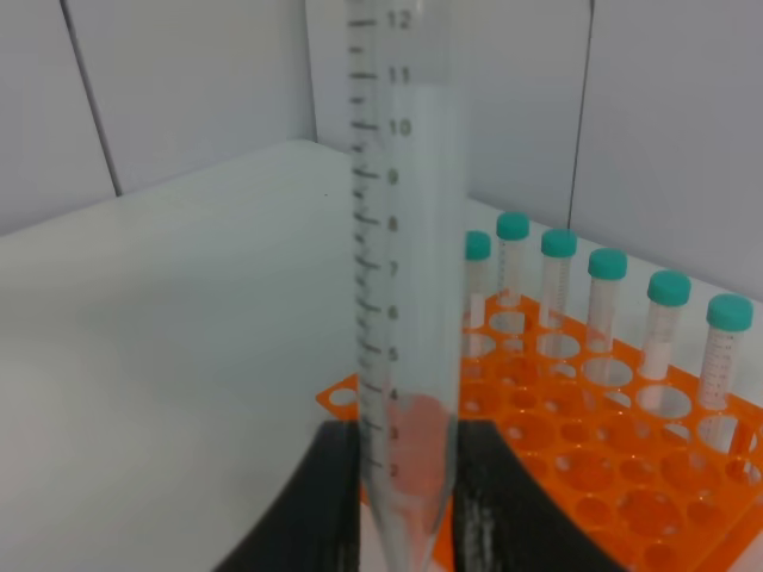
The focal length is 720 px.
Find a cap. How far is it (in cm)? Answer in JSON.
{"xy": [730, 310], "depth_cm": 41.9}
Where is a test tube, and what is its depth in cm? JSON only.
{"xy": [560, 241], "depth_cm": 50.4}
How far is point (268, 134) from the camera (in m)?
0.974
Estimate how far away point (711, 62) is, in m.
0.580
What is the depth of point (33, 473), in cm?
47.5
